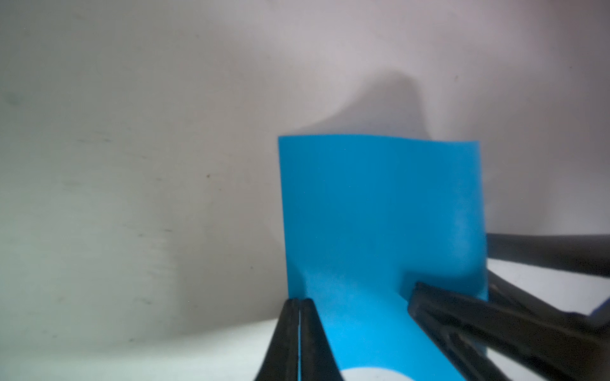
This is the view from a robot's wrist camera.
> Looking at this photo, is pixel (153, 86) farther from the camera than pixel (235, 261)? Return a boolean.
False
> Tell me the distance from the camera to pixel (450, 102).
Around 9.2cm.
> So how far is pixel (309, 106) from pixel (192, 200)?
Around 5.3cm.
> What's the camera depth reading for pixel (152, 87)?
Around 6.5cm.
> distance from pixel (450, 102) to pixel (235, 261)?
Around 11.1cm.
